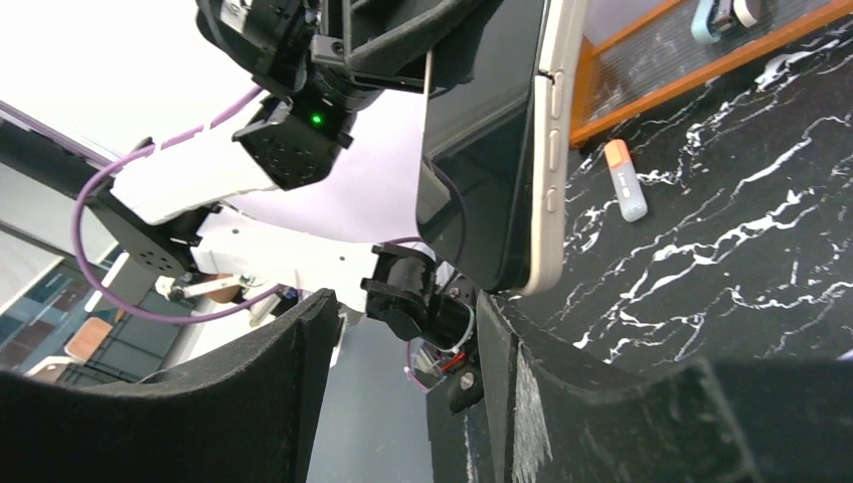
Distance of the case near (556,171) from the lens?
1. 6 cm
2. 12 cm
3. 26 cm
Answer: 2
Does the TCP fall short of the orange-tipped stick near (625,192) after 44 cm along its heading?
1. Yes
2. No
Answer: 2
How far does the hand have to reach forward to get level with the phone near (480,151)? Roughly is fine.
Answer: 3 cm
gripper has to go left to reach the phone near (480,151)?
1. Yes
2. No
Answer: 2
